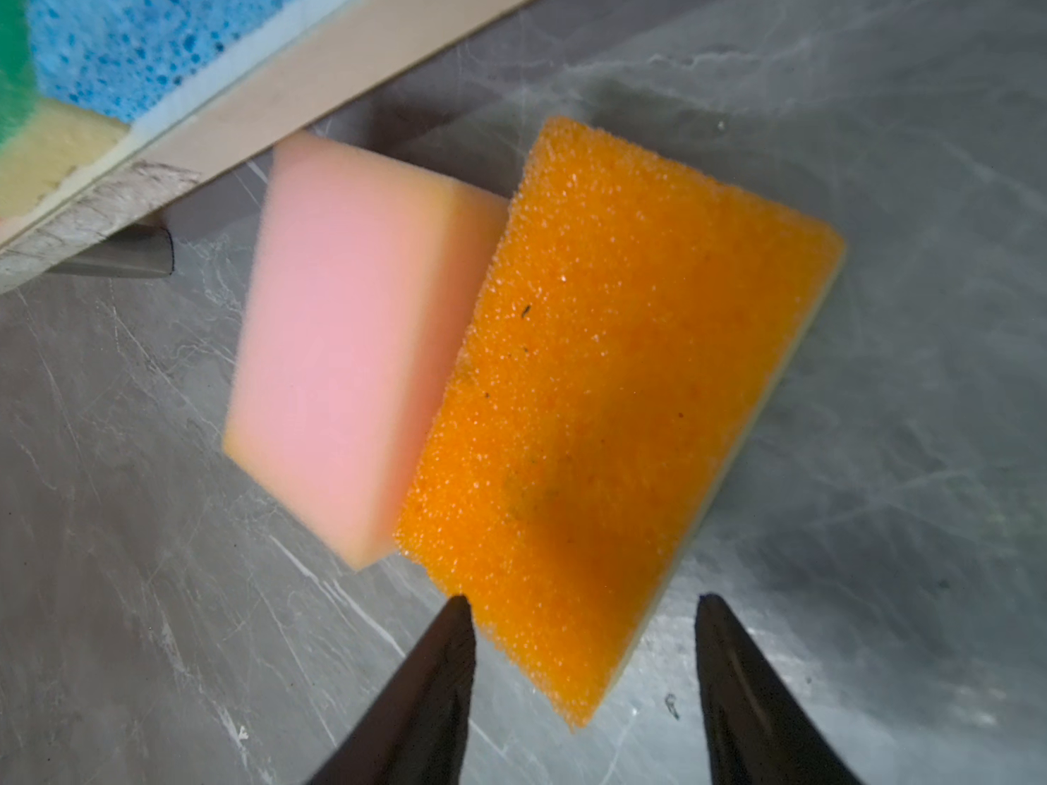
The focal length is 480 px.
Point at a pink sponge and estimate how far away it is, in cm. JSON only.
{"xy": [381, 236], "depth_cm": 12.0}
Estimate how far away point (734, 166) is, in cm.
11.0
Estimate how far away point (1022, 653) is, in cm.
8.8
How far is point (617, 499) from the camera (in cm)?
10.3
